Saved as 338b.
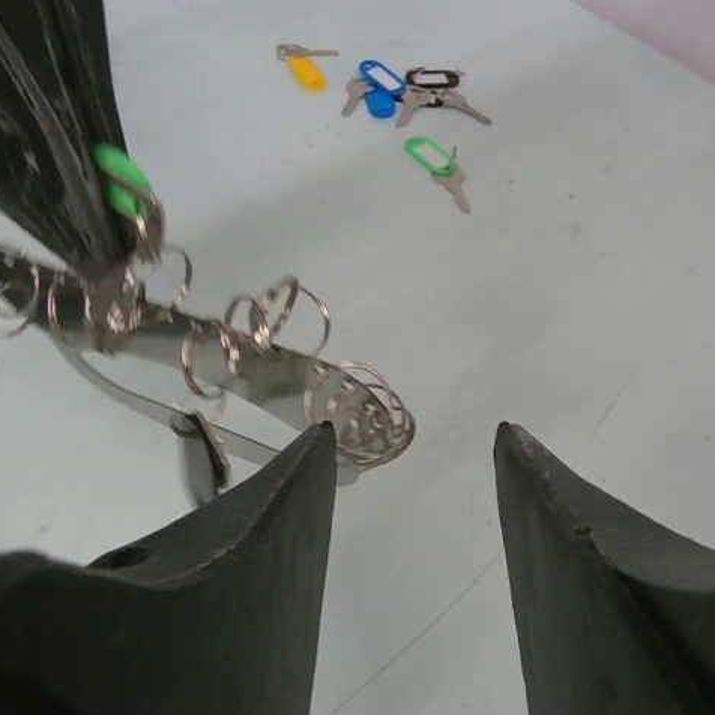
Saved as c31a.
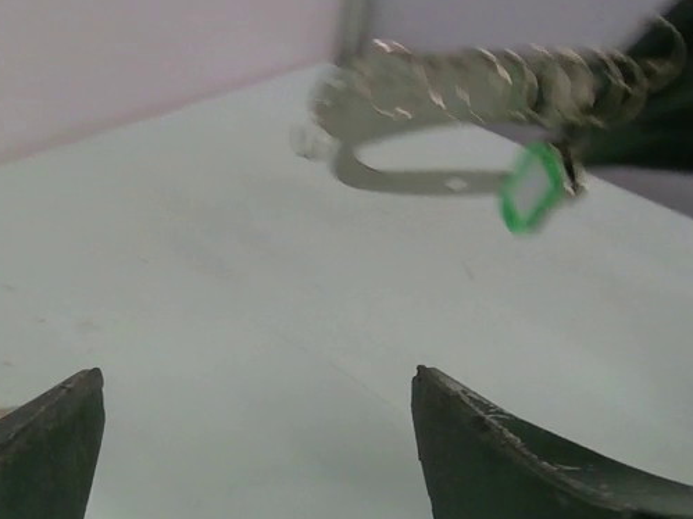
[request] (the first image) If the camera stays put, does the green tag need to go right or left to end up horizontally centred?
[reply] right
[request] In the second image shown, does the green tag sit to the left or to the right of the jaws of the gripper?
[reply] right
